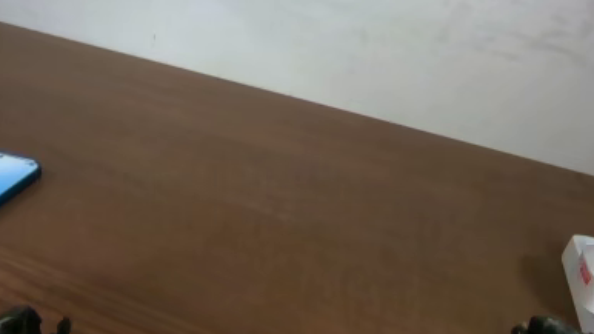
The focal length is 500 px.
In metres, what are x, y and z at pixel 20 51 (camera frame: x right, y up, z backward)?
(-0.351, 0.147, -0.620)

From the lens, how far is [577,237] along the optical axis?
0.41 m

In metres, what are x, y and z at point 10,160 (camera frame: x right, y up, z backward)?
(-0.236, 0.005, -0.403)

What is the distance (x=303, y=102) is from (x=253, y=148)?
0.479ft

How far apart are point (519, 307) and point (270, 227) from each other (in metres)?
0.20

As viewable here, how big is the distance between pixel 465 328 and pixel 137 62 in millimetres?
514

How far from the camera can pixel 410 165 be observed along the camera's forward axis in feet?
1.76

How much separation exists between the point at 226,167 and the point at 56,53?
0.33 metres

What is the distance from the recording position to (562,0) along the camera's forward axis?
515 mm

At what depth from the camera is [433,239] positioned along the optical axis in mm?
429

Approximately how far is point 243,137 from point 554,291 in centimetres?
31.7

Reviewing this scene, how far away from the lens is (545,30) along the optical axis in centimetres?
53.2

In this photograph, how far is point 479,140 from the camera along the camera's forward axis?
60.8 cm

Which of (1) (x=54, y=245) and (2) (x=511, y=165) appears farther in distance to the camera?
(2) (x=511, y=165)

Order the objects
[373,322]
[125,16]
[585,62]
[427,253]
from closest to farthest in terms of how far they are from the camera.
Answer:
[373,322], [427,253], [585,62], [125,16]

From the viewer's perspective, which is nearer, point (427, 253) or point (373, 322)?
point (373, 322)

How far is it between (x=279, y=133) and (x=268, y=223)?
164 millimetres

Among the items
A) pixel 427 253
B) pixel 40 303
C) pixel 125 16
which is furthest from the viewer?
pixel 125 16

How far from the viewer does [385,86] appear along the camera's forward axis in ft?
1.99

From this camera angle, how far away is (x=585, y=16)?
1.694 ft

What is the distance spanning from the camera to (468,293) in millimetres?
378

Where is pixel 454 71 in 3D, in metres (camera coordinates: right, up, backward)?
(0.181, 0.110, -0.576)
